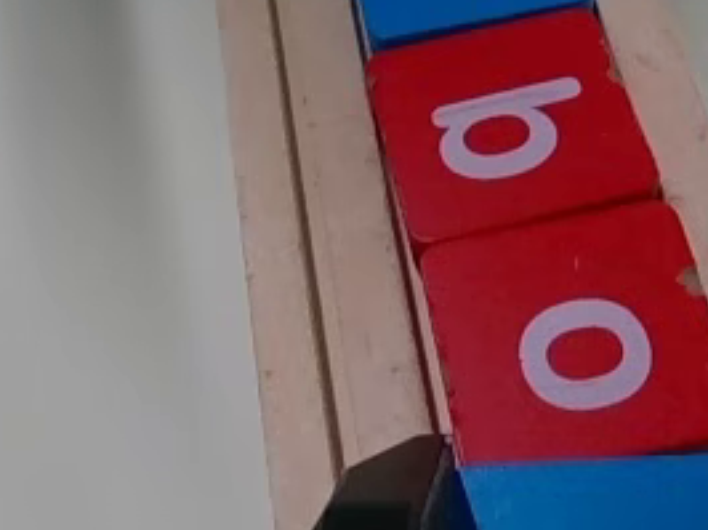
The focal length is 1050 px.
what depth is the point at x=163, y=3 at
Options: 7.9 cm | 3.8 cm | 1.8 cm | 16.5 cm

16.5 cm

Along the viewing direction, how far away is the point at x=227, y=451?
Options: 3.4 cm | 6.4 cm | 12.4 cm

12.4 cm

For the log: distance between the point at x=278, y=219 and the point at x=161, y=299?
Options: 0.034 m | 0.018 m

0.018 m

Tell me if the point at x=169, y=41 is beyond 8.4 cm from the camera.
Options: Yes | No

Yes

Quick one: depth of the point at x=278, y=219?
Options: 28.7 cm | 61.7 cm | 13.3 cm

13.3 cm

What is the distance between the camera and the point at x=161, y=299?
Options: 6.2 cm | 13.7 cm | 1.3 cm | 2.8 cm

13.7 cm

